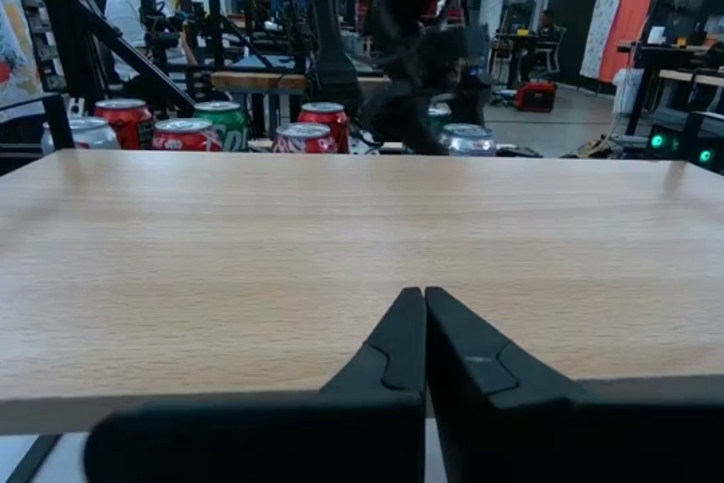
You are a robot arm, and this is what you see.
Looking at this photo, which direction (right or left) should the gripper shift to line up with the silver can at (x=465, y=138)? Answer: Right
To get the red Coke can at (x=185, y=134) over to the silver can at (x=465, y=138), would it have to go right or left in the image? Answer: Right
